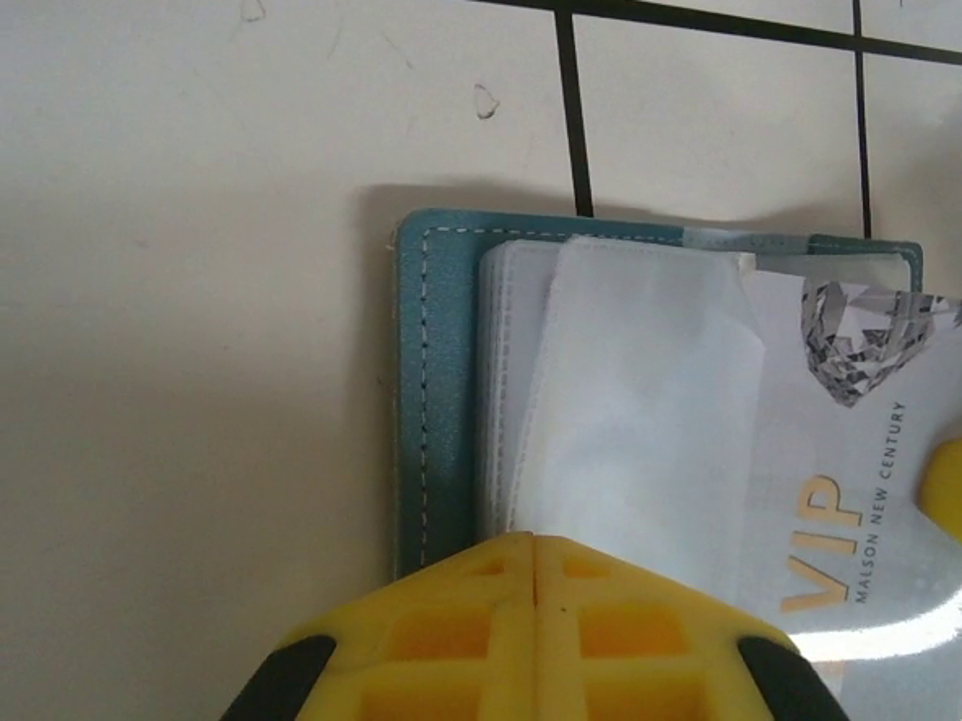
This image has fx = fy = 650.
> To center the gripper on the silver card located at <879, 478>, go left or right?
Should be right.
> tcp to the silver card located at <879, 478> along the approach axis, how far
2.7 centimeters in the pointing direction.
